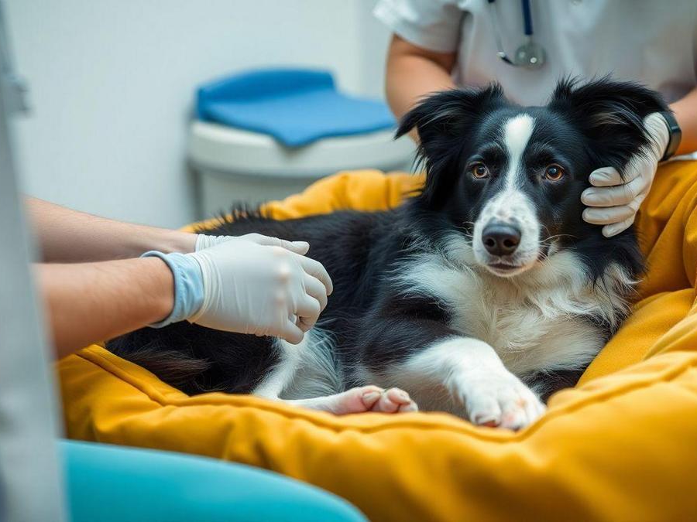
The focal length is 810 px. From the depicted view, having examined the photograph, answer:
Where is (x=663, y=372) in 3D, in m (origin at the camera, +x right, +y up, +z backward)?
(0.50, -0.18, -1.27)

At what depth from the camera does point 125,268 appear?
129 centimetres

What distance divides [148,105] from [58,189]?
578 millimetres

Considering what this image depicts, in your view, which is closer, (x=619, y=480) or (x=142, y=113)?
(x=619, y=480)

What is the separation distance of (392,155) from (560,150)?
5.81ft

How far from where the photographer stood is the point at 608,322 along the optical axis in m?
1.89

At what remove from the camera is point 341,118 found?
3578 mm

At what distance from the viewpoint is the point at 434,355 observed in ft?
5.29

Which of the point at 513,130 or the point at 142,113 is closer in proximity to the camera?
the point at 513,130

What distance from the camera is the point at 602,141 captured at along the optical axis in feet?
6.13

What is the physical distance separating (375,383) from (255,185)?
74.0 inches

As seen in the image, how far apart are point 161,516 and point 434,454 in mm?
385

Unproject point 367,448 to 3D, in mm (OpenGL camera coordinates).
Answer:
(28, -275, -1188)

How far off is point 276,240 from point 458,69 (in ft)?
3.75

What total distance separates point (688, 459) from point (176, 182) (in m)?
3.17

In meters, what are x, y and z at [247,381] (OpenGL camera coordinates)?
(-0.23, -0.27, -1.84)

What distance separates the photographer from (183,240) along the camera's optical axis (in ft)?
5.92

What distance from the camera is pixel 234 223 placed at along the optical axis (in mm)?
2197

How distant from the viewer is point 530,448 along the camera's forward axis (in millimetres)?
1144

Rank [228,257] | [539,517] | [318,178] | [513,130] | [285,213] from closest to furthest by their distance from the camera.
1. [539,517]
2. [228,257]
3. [513,130]
4. [285,213]
5. [318,178]

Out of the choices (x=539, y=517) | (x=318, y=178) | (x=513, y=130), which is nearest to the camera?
(x=539, y=517)

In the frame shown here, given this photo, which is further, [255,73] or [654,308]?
[255,73]

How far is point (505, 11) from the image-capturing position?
2327mm
